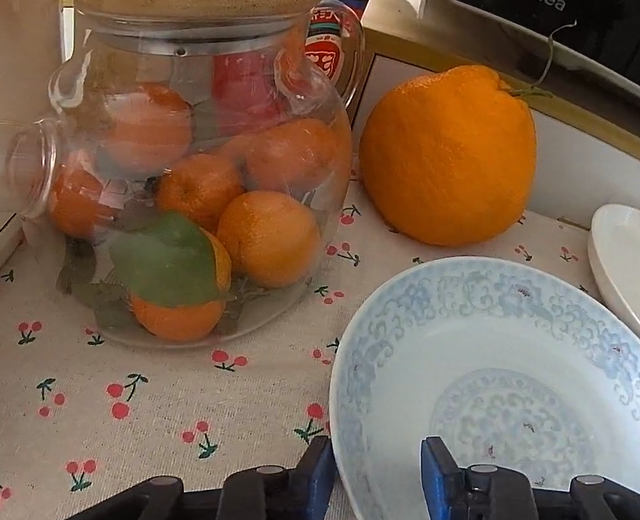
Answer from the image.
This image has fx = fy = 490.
<question>How far into the scene is the blue-patterned plate seen at (513, 414), counting from the camera in cm? Roughly is fine.</question>
<answer>19</answer>
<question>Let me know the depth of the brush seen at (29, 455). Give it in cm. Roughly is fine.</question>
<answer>Brush not visible.</answer>
